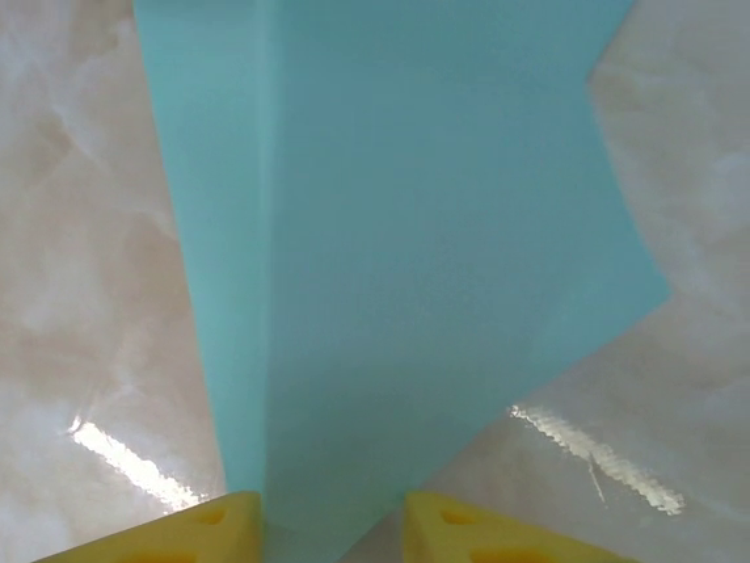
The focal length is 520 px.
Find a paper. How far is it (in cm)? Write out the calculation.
Location: (409, 197)
Opposite edges: (193, 302), (630, 218)
Apparent size = √((630 − 193)² + (302 − 218)²) = 445 px
Real size ≈ 9.2 cm
Depth = focal length × real size ÷ apparent size = 520 × 9.2 ÷ 445 = 10.8 cm
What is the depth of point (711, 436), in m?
0.100
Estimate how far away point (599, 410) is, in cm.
10.3
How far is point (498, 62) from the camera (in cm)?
10.3
